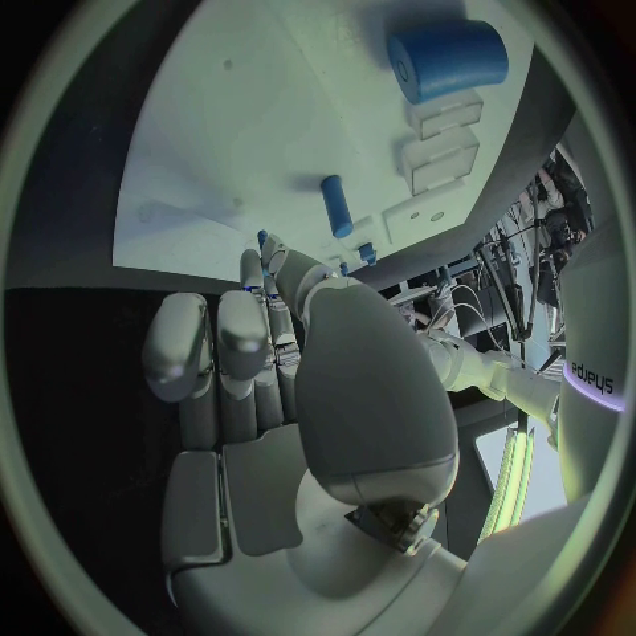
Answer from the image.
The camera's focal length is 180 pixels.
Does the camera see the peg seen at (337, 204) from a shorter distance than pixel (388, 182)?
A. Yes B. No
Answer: A
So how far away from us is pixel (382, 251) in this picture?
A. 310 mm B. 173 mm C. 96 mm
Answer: A
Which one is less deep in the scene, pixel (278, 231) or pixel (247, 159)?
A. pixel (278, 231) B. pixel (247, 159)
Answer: B
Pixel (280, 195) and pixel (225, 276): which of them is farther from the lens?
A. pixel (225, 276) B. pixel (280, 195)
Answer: A
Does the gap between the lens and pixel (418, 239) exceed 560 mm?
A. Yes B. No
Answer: B
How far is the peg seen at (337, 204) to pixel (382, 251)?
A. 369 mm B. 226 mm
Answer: B
